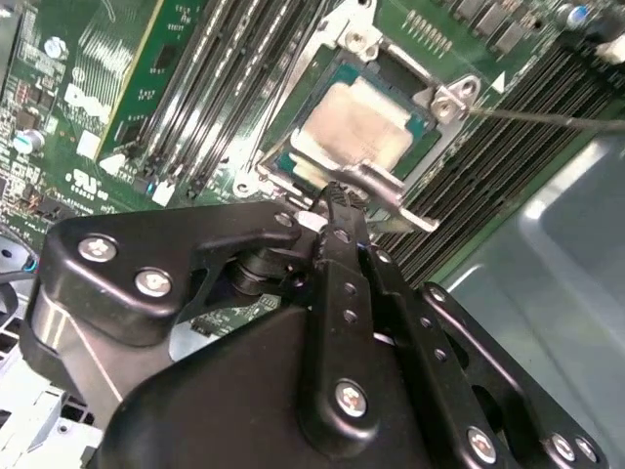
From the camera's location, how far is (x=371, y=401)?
6.4 cm

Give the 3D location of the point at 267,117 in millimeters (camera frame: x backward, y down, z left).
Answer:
(-167, -50, 19)

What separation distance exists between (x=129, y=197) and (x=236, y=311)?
0.285 feet

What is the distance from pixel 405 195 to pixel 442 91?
0.050 m

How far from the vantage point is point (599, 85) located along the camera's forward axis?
15.8 cm

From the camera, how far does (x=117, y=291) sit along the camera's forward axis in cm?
6.4

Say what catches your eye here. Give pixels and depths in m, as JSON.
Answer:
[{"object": "cover", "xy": [392, 191], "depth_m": 0.164}, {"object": "thin lever", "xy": [547, 120], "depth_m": 0.168}, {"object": "cpu", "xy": [355, 122], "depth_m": 0.163}]

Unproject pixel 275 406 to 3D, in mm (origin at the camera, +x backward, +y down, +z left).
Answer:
(-62, 28, 6)

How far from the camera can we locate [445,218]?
19.3cm

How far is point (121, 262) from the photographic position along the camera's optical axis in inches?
2.74

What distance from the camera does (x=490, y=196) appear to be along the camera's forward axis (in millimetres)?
188

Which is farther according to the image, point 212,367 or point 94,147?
point 94,147

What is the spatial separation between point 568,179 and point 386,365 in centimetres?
15.2

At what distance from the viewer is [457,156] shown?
177 millimetres

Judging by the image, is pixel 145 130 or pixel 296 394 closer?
pixel 296 394

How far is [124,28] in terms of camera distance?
5.96 inches

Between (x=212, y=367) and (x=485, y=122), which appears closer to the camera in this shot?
(x=212, y=367)

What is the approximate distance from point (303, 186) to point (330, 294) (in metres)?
0.102
